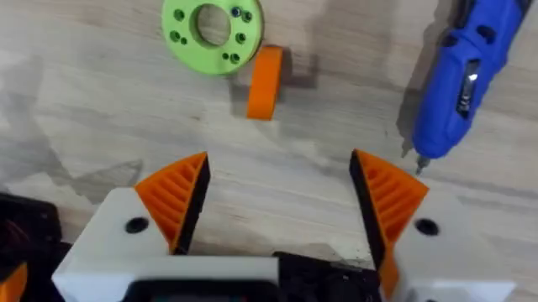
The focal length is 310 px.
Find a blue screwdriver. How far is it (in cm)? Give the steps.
Pixel: (475, 44)
Edges: (433, 69), (485, 91)
Size in the image = √((485 - 433)² + (91 - 69)²) = 56 px
Physical size ≈ 4.6 cm
Depth = focal length × physical size / size in the image = 310 × 4.6 / 56 = 25.5 cm
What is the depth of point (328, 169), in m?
0.350
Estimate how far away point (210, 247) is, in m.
0.422
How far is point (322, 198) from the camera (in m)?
0.369
